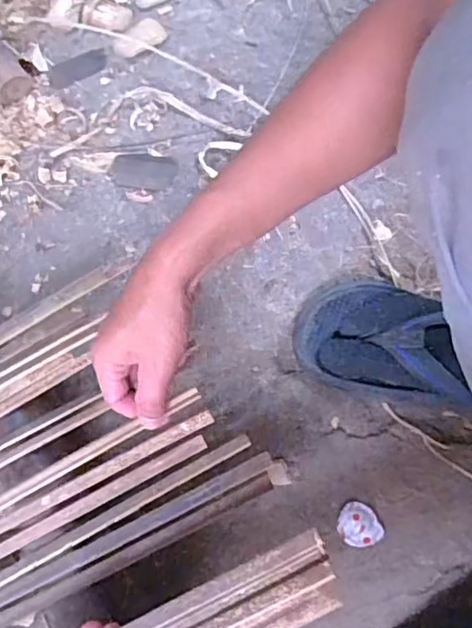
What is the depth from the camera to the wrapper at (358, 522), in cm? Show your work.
Edge pixels: (336, 528), (384, 528)
Physical span across the line of sight ≈ 4.4 cm
Apparent span = 384 − 336 = 48 px
Focal length ≈ 570 px
Distance = focal length × physical span ÷ apparent span = 570 × 4.4 ÷ 48 = 52.2 cm
